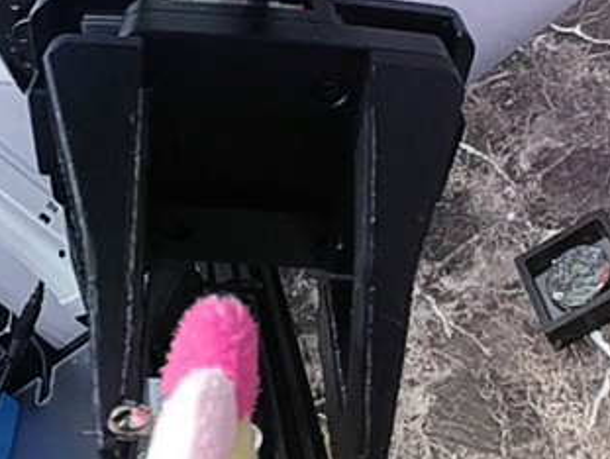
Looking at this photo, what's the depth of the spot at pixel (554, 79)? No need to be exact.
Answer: 56 centimeters.
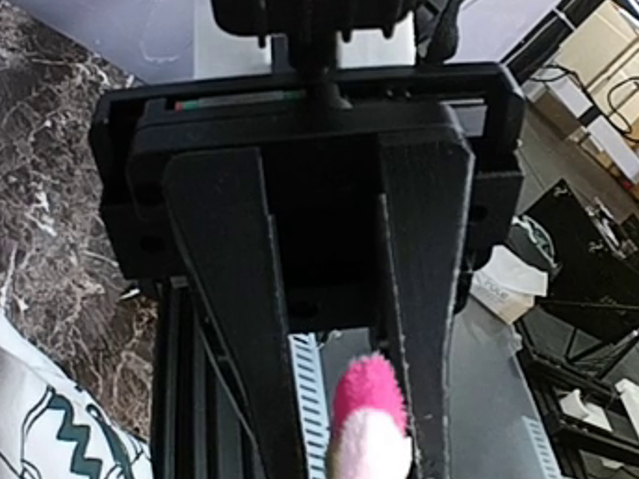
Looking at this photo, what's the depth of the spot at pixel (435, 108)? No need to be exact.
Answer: 14 centimeters.
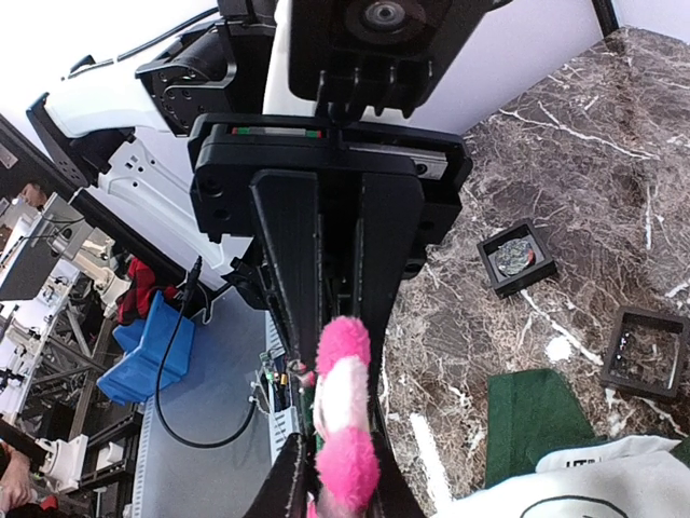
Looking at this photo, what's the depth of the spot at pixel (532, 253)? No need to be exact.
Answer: 34 centimeters.
